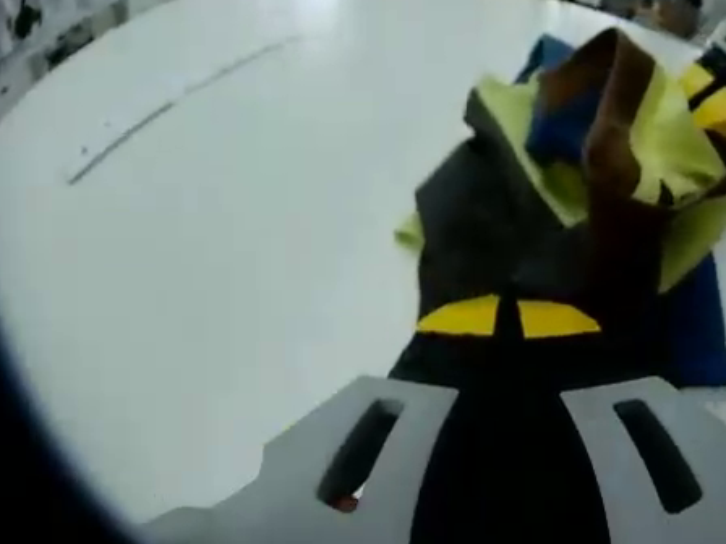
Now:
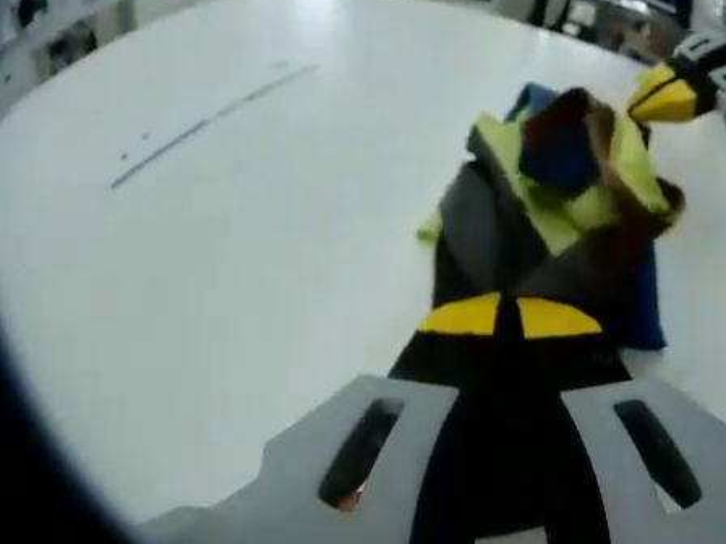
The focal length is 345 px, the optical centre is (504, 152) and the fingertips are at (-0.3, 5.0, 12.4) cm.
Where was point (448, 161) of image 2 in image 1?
[442, 135]
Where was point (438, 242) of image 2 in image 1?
[424, 244]
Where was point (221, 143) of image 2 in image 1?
[192, 123]
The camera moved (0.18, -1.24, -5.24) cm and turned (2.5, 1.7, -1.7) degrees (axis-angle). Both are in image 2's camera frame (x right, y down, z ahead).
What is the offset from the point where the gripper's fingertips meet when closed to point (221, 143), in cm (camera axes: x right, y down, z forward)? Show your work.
In image 1: (192, 123)
Lens distortion: too large to triangulate
Estimated depth ≈ 22.1 cm
Right of the camera ≈ -24.3 cm
Down from the camera ≈ -0.8 cm
From the fingertips = (right, down, depth) − fingertips = (-24.3, -0.8, 22.1) − (-0.3, 5.0, 12.4) = (-24.0, -5.8, 9.7) cm
Between the fingers? no
